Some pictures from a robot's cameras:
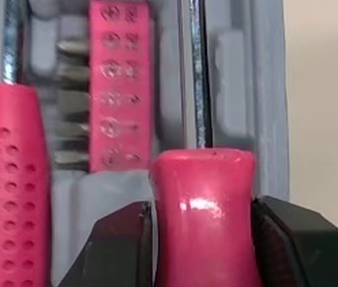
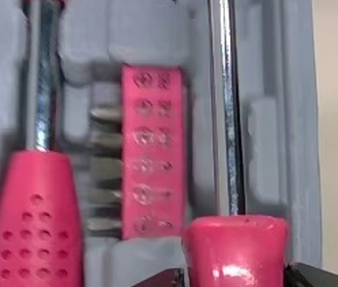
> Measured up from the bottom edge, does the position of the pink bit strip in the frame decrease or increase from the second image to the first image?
increase
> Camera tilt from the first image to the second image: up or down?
up
